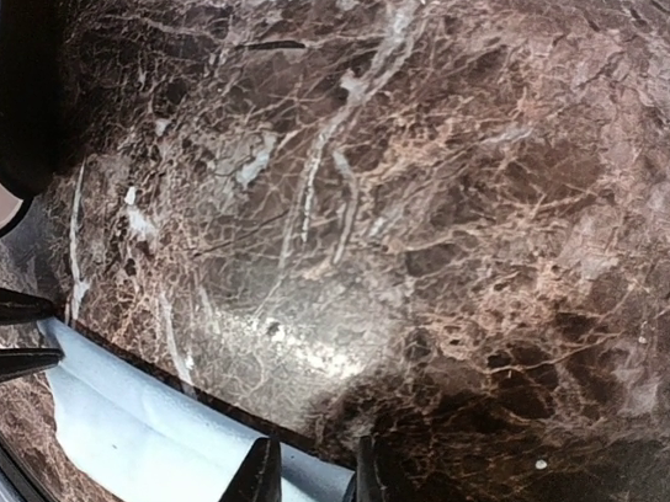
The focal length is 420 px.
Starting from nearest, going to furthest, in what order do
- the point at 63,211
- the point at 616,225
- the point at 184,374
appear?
the point at 616,225 → the point at 184,374 → the point at 63,211

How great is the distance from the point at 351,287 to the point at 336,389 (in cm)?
2.6

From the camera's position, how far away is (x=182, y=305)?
11.7 centimetres

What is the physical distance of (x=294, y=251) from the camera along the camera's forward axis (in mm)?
102

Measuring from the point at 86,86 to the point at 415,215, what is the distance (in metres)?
0.129

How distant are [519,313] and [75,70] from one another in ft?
0.563

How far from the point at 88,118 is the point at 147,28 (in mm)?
40

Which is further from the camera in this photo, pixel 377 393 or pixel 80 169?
pixel 80 169

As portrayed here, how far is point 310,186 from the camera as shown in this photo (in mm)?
99

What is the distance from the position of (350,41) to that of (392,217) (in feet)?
0.143

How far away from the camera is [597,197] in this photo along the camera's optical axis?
0.075 meters

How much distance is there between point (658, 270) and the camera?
0.232 ft

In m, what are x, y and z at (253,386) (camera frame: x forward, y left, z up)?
(0.109, 0.022, -0.037)

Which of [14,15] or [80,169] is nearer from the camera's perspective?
[14,15]

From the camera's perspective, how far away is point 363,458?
0.293 feet

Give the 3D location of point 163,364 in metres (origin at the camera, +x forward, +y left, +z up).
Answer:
(0.122, 0.054, -0.036)

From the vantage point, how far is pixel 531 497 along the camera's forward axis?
0.082 m

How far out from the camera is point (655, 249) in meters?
0.071

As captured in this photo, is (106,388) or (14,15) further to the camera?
(106,388)

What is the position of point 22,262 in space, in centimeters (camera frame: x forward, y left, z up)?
(15.5, 14.1, -0.6)

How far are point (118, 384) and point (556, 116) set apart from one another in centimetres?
15.0

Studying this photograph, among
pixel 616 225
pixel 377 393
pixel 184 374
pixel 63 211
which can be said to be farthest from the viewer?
pixel 63 211

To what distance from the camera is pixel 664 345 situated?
70mm
